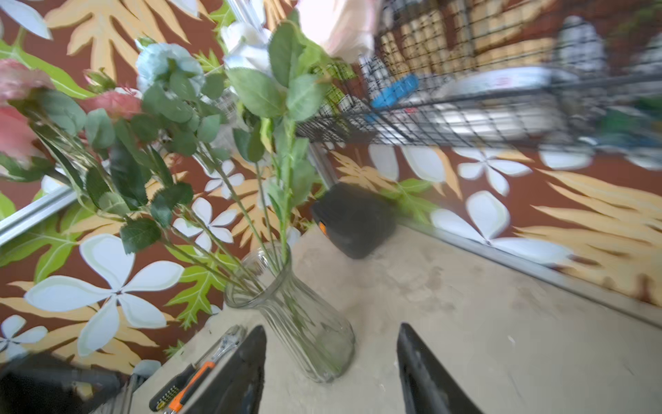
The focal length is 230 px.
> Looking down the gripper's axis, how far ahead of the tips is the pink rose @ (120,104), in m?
0.229 meters
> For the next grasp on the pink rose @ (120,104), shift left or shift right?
left
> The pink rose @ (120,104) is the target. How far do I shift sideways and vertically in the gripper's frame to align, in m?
0.248 meters to the left; 0.066 meters up
